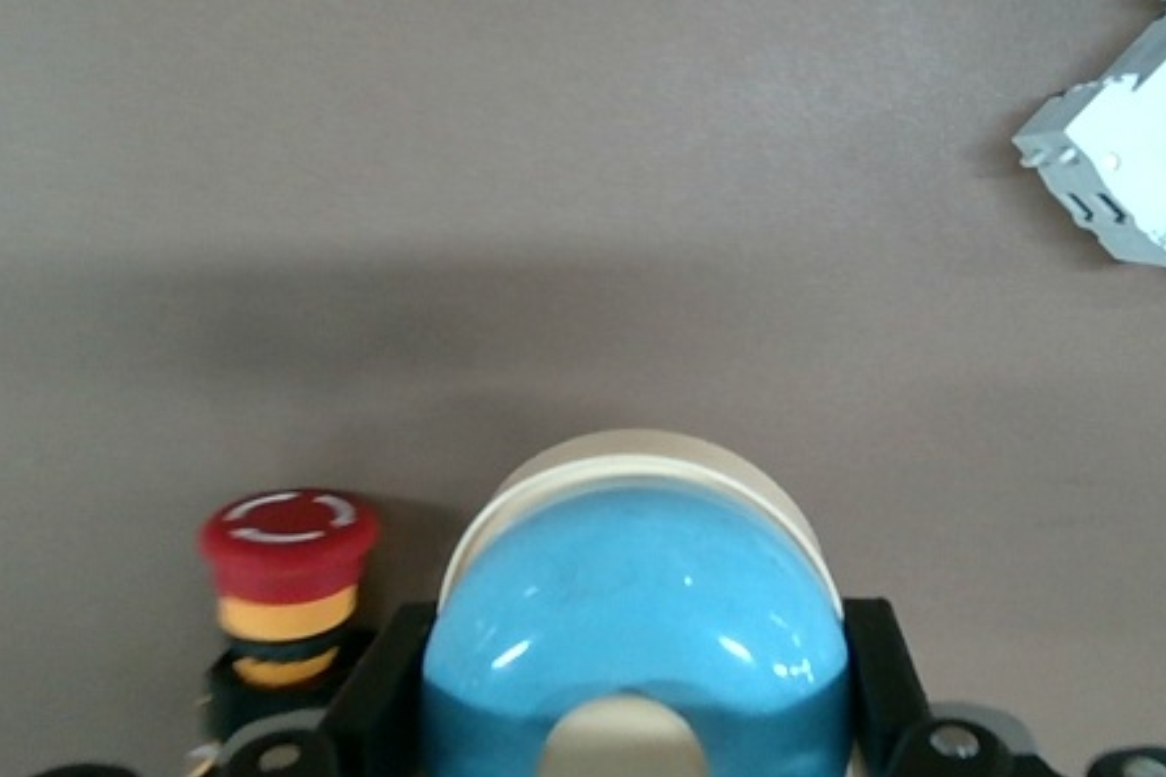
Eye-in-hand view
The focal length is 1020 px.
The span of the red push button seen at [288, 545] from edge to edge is 1.4 inches.
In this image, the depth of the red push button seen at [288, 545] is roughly 8.8 inches.
